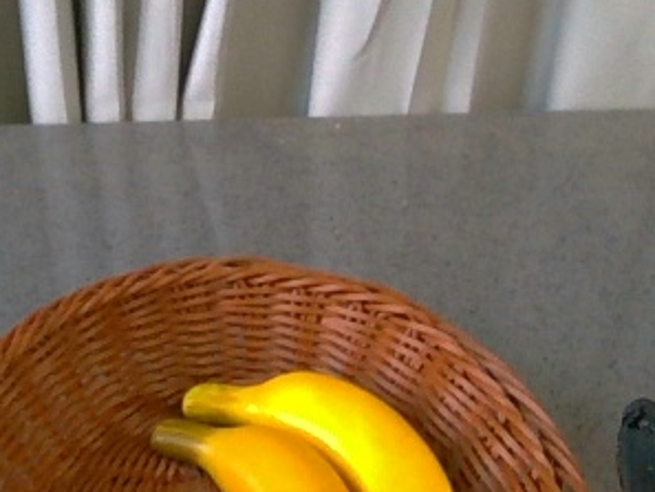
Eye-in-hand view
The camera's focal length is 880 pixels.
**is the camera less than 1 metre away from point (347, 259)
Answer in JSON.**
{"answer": true}

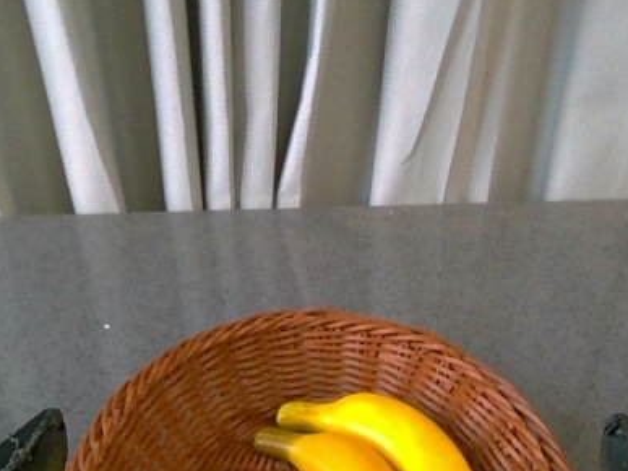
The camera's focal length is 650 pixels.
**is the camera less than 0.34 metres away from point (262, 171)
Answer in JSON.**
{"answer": false}

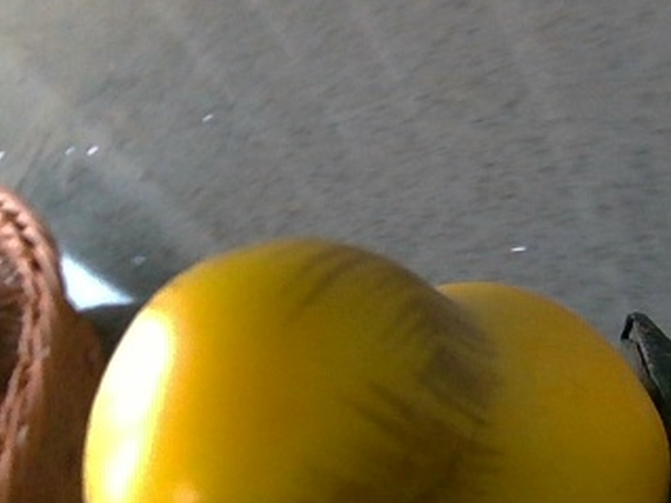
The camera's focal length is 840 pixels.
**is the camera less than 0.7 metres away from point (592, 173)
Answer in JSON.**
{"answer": true}

